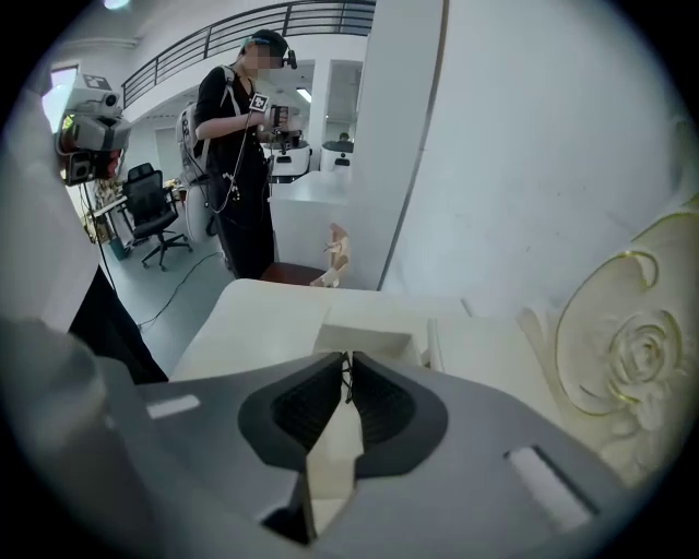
the point at [414, 252] distance to camera: 62.0 centimetres.
foreground pick, the point at [492, 211] vs the drawer at pixel [365, 335]: The drawer at pixel [365, 335].
farthest of the point at [343, 130] and the point at [283, 210]: The point at [343, 130].
the point at [230, 178] minus the point at [321, 312] depth: 35.9 centimetres.
camera-to-point at [232, 193] distance: 67.2 centimetres.
the point at [321, 312] to the drawer at pixel [365, 335] straight line: 11.1 centimetres.
